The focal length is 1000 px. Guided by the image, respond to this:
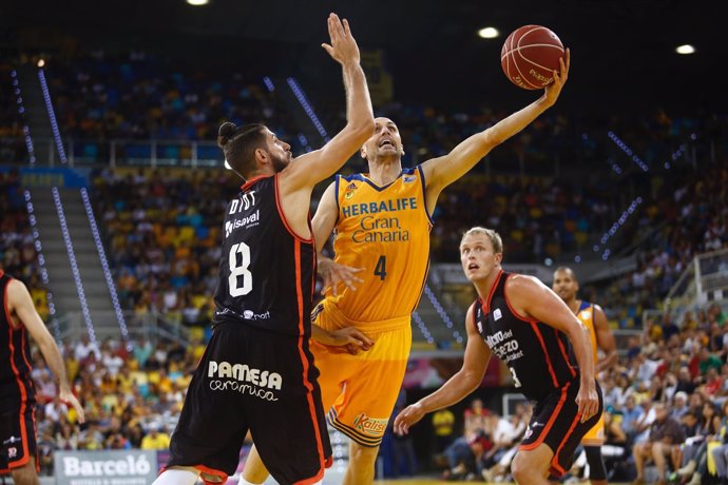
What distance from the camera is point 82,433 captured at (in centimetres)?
1484

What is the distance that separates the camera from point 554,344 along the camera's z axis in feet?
20.3

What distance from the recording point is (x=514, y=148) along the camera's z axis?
1053 inches

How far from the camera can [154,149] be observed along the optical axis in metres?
23.4

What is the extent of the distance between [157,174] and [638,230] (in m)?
11.5

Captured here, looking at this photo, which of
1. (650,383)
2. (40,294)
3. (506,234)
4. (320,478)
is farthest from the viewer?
(506,234)

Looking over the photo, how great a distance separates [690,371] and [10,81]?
61.0 ft

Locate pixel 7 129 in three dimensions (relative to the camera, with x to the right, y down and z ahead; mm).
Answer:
(-8335, -2655, 23500)

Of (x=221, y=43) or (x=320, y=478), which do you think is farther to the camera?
(x=221, y=43)

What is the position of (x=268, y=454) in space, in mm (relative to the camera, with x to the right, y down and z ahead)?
(-427, 950, 4484)

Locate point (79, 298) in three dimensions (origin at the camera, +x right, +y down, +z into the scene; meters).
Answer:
(-5.76, 1.14, 20.34)

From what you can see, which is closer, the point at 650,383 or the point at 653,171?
the point at 650,383

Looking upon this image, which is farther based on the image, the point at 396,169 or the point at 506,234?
the point at 506,234

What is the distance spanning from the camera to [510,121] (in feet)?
19.0

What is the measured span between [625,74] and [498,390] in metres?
11.4

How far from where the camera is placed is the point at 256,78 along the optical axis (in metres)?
28.3

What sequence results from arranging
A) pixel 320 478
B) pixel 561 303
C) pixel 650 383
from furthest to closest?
pixel 650 383
pixel 561 303
pixel 320 478

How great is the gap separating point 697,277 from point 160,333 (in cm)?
984

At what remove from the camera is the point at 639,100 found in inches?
1145

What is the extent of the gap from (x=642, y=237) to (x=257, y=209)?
66.7 feet

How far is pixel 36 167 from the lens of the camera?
22.3 metres

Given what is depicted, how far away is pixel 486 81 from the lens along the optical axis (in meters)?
28.2

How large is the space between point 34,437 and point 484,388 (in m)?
14.3
